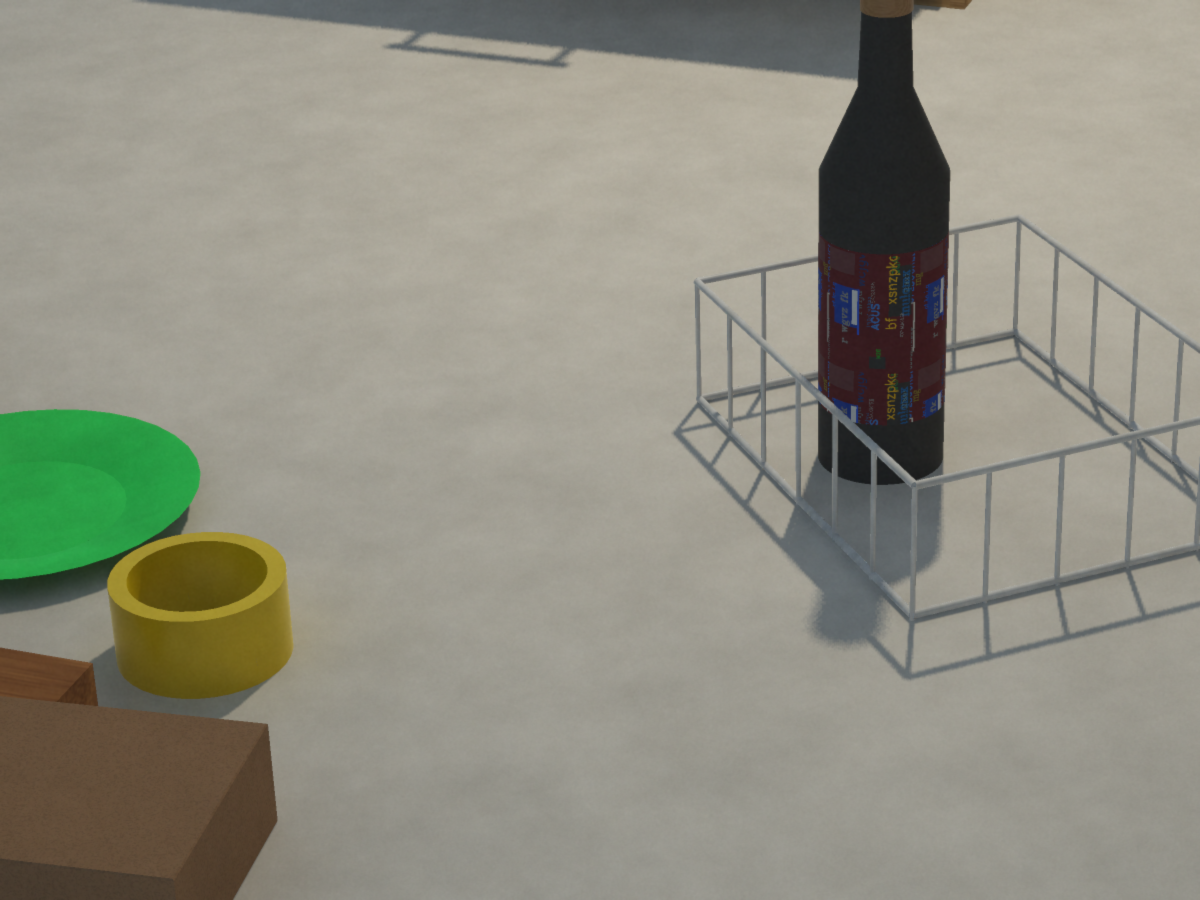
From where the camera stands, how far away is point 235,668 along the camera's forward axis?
1.571m

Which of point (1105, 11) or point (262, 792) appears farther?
point (1105, 11)

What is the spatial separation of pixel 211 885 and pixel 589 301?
714 mm

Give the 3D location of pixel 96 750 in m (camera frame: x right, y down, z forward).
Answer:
(-0.243, 0.145, 1.426)

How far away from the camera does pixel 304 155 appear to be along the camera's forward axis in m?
2.253

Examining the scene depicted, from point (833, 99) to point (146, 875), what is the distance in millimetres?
1159

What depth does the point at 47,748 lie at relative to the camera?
1429mm

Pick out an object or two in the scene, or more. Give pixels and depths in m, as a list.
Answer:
- bottle (883, 264): 1.693 m

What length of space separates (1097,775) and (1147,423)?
0.390m

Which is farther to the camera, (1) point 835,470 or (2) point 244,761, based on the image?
(1) point 835,470

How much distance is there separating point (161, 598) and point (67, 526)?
132 millimetres

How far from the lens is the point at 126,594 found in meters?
1.578

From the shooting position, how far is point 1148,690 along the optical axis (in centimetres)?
155.1

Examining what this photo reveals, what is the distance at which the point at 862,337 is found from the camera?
5.634ft

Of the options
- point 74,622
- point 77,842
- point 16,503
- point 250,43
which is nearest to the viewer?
point 77,842

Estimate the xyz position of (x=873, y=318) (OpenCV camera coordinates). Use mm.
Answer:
(158, -76, 1709)

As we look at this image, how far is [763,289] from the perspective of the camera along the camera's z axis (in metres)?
1.843

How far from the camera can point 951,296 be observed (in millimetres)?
1991
